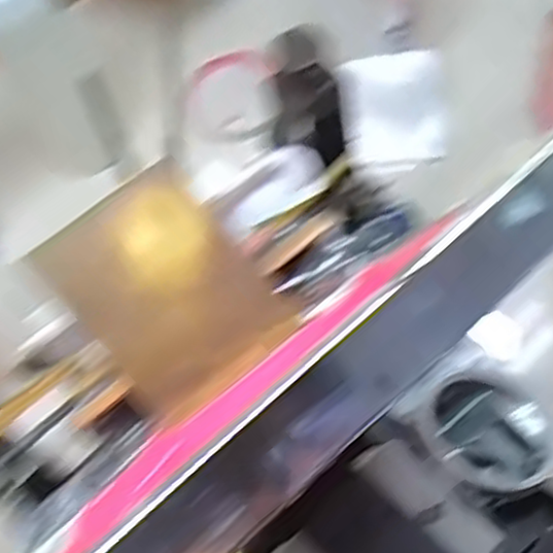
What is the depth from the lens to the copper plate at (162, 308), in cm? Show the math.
Edge pixels: (97, 204), (236, 378)
Real span across the line of sight ~ 8.6 cm
Span in the image = sqrt((236 - 97)**2 + (378 - 204)**2) = 223 px
Focal length ~ 740 px
Distance = focal length * real span / span in the image = 740 * 8.6 / 223 = 28.5 cm
